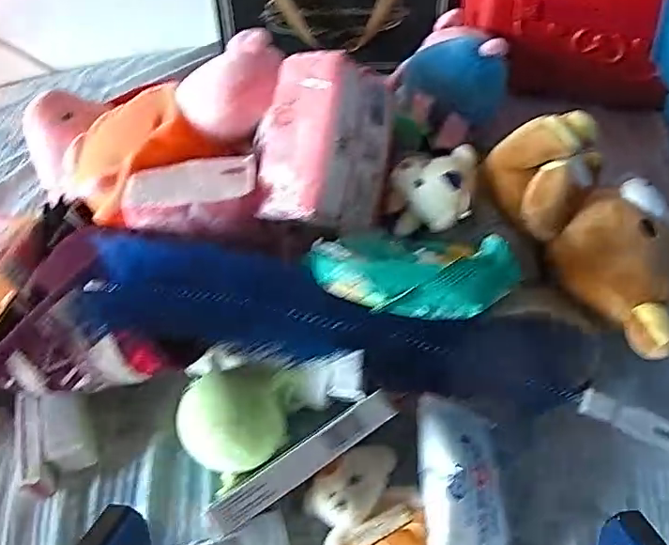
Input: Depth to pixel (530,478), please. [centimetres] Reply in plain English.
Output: By my estimate, pixel (530,478) is 35.3cm from the camera.
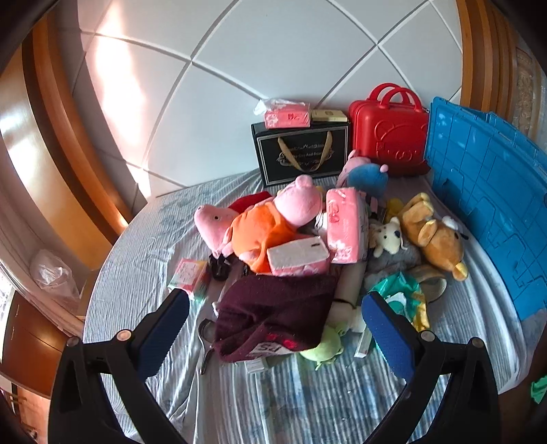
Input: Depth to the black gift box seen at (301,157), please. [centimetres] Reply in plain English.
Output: By my estimate, the black gift box seen at (301,157) is 58.0cm from the camera.
